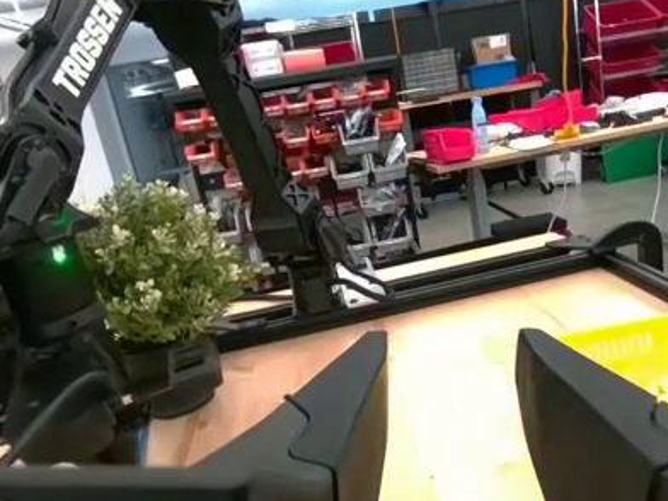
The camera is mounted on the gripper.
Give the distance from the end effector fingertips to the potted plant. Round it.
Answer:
41 cm
